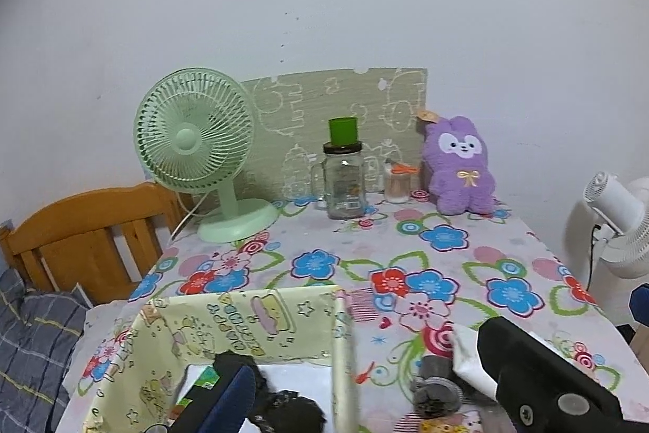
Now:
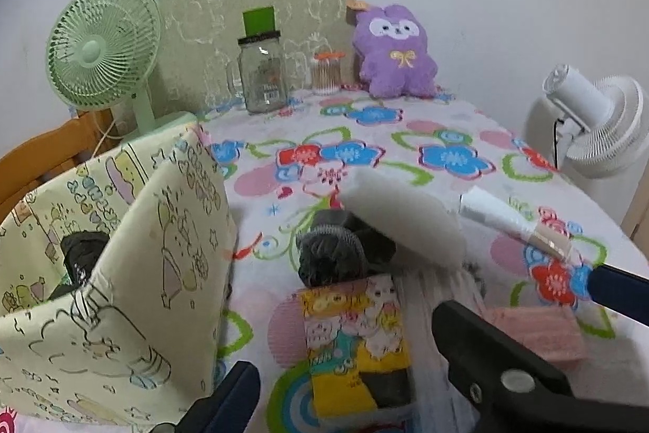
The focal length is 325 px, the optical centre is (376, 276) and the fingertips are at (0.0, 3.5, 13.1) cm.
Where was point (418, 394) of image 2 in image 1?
out of view
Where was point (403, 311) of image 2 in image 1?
out of view
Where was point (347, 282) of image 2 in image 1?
[450, 415]
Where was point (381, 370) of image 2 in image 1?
out of view
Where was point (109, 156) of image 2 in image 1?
[256, 294]
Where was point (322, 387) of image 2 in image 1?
out of view
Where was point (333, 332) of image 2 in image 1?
out of view
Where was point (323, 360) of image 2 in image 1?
out of view
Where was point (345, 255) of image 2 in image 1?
[451, 400]
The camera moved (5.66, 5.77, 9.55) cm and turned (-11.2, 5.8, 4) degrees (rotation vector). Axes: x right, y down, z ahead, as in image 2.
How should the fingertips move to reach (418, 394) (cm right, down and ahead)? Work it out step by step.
Match in image 1: out of view, so can't triangulate
Estimated depth ≈ 12.2 cm
Right of the camera ≈ 1.7 cm
Down from the camera ≈ 4.7 cm
From the fingertips = (right, down, depth) − fingertips = (1.7, 4.7, 12.2) − (0.0, 3.5, 13.1) = (1.7, 1.2, -0.9) cm
If I closed now, would that point be between the fingertips? yes
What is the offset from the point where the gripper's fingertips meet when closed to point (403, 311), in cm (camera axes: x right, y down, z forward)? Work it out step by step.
Match in image 1: out of view, so can't triangulate
Estimated depth ≈ 15.3 cm
Right of the camera = (x − centre x) × depth ÷ focal length = (403 − 376) × 15.3 ÷ 325 = 1.3 cm
Down from the camera = (y − centre y) × depth ÷ focal length = (311 − 276) × 15.3 ÷ 325 = 1.6 cm
From the fingertips = (right, down, depth) − fingertips = (1.3, 1.6, 15.3) − (0.0, 3.5, 13.1) = (1.3, -1.9, 2.2) cm
If I closed now, would that point be between the fingertips? no
